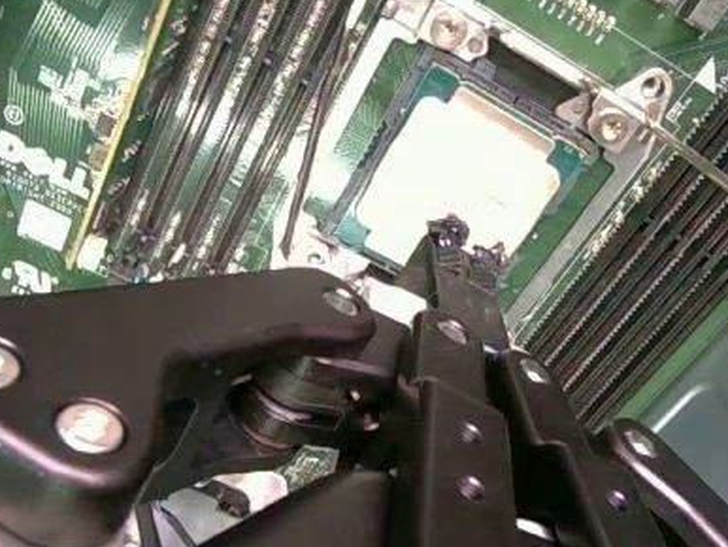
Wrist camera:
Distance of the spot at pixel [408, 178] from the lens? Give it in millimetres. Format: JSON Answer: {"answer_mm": 191}
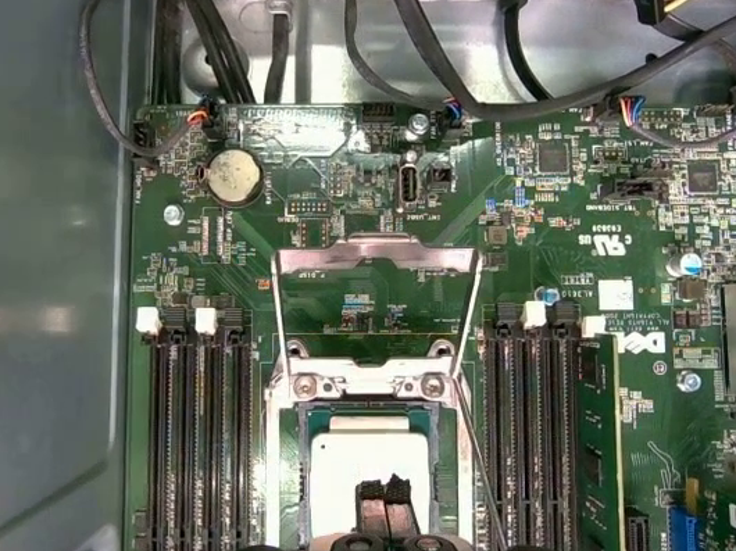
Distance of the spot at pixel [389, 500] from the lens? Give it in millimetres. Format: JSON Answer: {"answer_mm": 140}
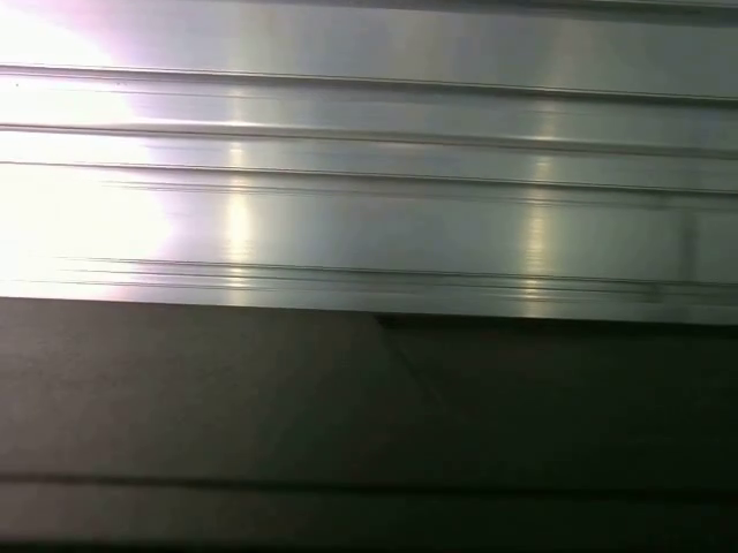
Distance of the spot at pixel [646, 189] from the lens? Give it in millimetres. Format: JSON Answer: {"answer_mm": 213}
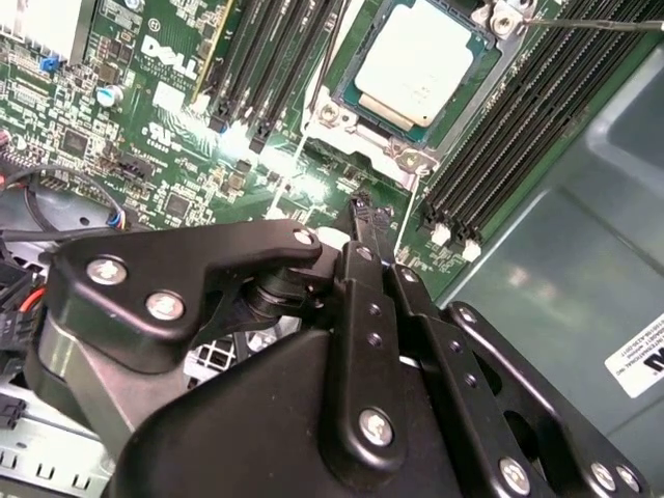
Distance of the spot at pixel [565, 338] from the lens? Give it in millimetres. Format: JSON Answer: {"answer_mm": 162}
